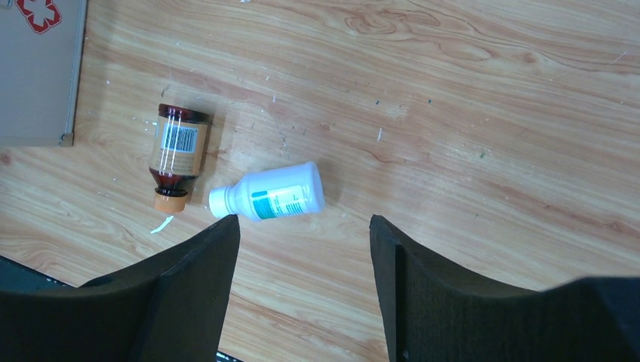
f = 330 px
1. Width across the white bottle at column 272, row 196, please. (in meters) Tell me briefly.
Somewhere near 0.042 m.
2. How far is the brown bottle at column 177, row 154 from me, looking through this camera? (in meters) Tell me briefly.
About 0.289 m.
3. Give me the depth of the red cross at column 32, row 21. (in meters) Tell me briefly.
0.287 m.
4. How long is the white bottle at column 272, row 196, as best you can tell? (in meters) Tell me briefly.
Probably 0.103 m.
